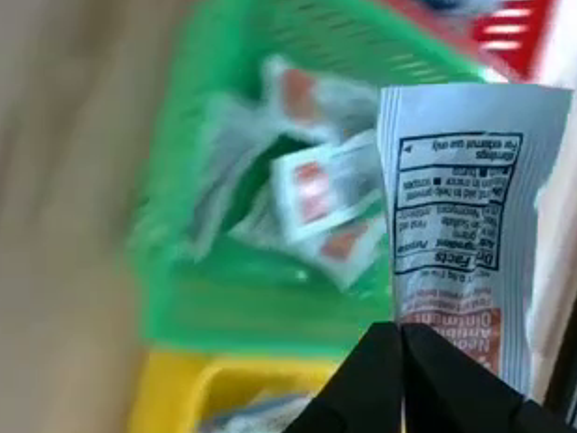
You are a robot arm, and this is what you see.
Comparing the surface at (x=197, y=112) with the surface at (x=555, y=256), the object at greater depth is the surface at (x=555, y=256).
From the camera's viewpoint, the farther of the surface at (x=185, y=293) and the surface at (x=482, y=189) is the surface at (x=185, y=293).
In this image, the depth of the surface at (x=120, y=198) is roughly 214 millimeters.
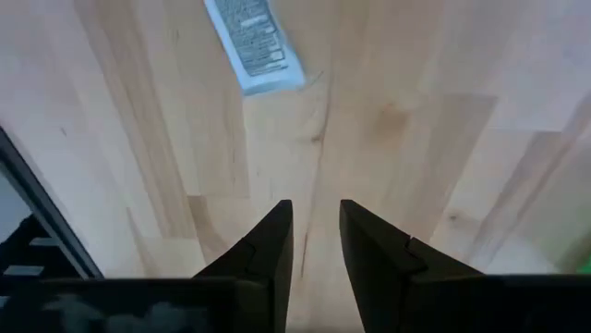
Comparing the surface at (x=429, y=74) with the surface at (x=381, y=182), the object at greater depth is the surface at (x=381, y=182).
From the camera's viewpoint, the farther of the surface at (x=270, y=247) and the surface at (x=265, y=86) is the surface at (x=265, y=86).
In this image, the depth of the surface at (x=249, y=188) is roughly 204 millimeters.
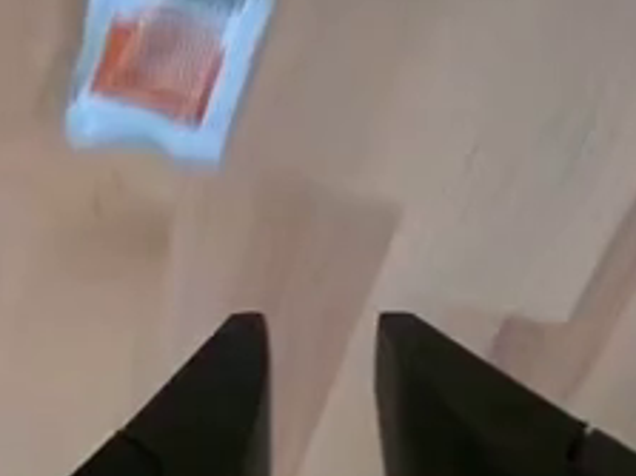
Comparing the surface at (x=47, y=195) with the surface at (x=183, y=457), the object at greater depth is the surface at (x=47, y=195).
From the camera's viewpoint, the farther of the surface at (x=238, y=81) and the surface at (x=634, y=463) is the surface at (x=238, y=81).
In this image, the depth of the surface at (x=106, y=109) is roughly 164 millimeters.
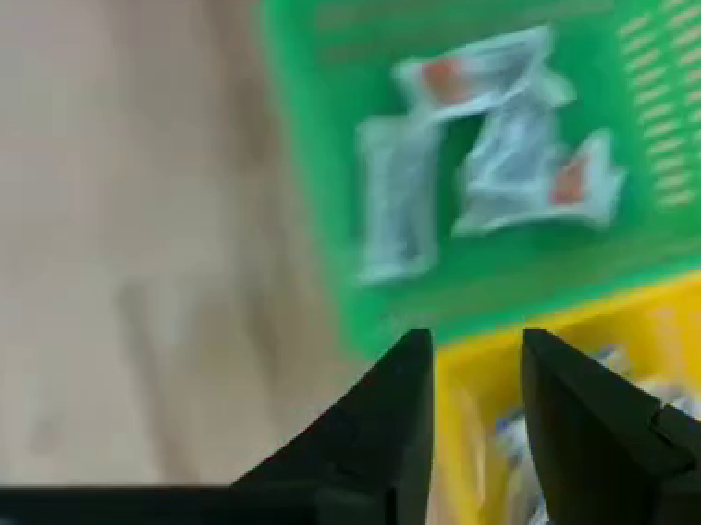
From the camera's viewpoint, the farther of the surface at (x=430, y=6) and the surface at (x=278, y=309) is the surface at (x=278, y=309).
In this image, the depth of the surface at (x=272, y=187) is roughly 232 millimeters.
